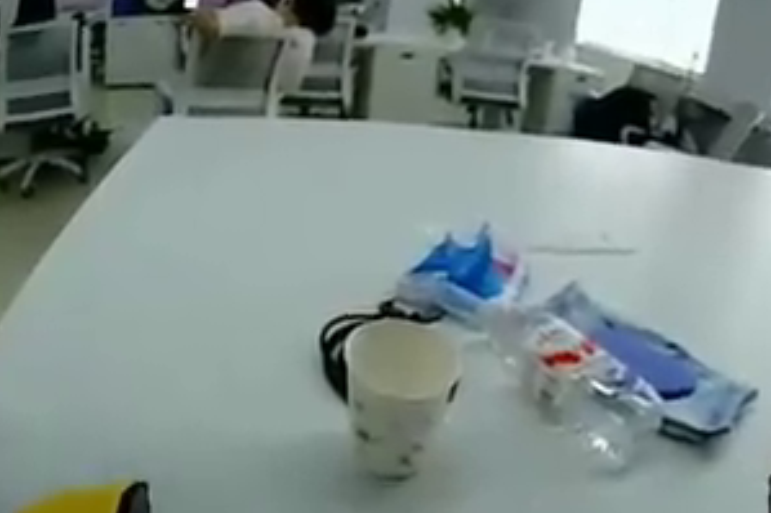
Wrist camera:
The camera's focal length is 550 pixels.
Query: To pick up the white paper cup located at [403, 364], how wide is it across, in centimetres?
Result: 5.8 centimetres
